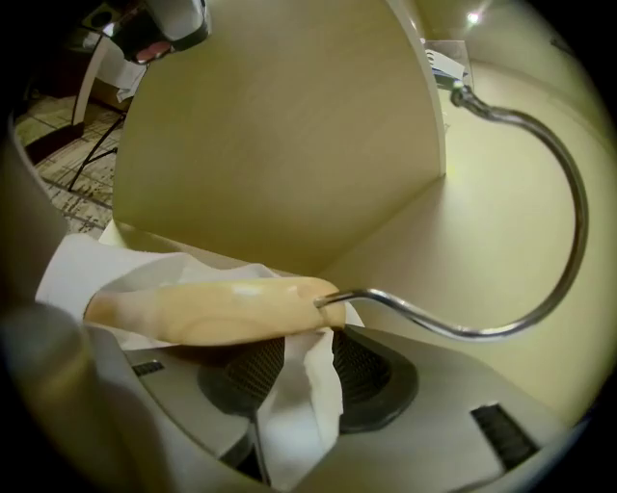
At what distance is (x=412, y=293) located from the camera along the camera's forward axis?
0.301m

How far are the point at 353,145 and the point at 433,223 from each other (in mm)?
285

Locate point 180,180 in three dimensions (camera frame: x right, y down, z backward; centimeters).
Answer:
(-20.6, -10.8, -17.4)

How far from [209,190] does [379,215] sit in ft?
1.290

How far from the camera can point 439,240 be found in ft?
0.954

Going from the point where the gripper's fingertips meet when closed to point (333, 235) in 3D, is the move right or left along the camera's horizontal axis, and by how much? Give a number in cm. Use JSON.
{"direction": "right", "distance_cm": 6.7}

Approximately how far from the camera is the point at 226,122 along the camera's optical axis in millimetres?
143

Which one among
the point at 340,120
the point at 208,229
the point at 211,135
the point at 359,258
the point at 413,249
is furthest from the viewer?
the point at 359,258

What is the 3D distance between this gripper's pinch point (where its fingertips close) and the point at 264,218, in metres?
0.224

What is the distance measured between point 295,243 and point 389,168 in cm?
27.9

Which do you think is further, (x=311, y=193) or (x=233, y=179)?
(x=311, y=193)

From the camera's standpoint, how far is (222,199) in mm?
224

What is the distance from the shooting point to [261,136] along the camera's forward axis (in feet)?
0.563

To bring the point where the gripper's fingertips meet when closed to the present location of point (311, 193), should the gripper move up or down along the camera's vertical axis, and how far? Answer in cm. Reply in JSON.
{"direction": "up", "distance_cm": 16.0}

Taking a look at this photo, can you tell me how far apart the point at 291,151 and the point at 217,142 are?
0.111 meters

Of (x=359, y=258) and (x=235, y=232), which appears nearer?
(x=235, y=232)

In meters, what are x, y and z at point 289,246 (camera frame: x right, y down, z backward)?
(-0.053, -0.004, -0.367)

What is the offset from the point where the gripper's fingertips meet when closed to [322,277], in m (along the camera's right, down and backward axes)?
(0.047, 0.046, -0.374)

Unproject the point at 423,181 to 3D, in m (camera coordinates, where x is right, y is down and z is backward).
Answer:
(0.311, -0.184, -0.320)

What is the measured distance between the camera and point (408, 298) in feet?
0.995

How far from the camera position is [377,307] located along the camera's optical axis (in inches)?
13.49

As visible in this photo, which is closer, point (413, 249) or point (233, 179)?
point (233, 179)

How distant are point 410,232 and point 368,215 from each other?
124mm

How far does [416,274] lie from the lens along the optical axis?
0.306 m

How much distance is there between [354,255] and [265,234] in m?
0.267

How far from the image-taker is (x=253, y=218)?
27.1cm

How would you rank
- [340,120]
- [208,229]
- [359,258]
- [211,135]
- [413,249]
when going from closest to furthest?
[211,135], [340,120], [208,229], [413,249], [359,258]
